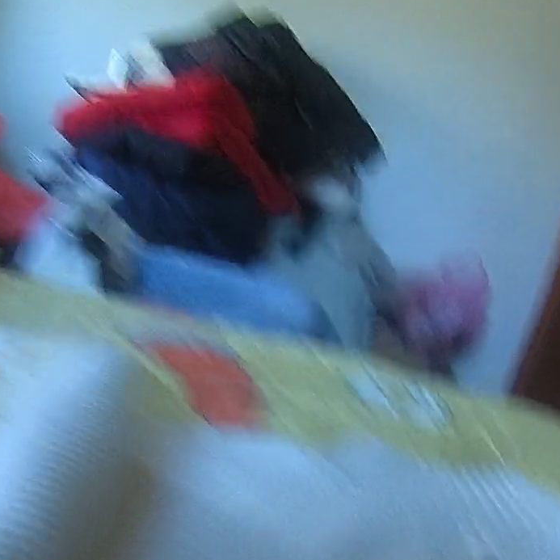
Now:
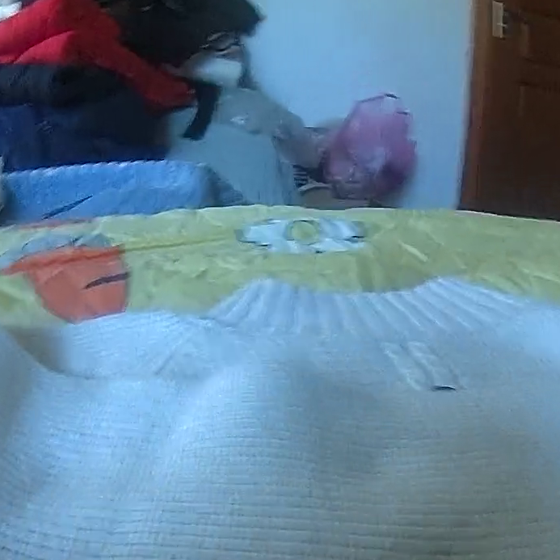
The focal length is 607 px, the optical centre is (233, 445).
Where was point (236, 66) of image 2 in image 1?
[346, 195]
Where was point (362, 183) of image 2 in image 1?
[431, 342]
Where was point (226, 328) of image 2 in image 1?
[341, 473]
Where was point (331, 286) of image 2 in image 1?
[418, 455]
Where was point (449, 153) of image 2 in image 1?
[516, 331]
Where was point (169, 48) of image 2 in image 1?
[290, 158]
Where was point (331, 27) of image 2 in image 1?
[443, 182]
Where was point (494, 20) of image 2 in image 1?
out of view
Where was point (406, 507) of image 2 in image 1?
out of view
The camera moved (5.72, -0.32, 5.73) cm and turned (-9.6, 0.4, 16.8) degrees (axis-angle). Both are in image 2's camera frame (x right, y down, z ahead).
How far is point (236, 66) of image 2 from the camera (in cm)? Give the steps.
Match in image 1: (346, 195)
Lens distortion: too large to triangulate
Estimated depth ≈ 145.4 cm
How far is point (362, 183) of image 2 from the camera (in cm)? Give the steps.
Match in image 1: (431, 342)
Lens distortion: too large to triangulate
Estimated depth ≈ 167.4 cm
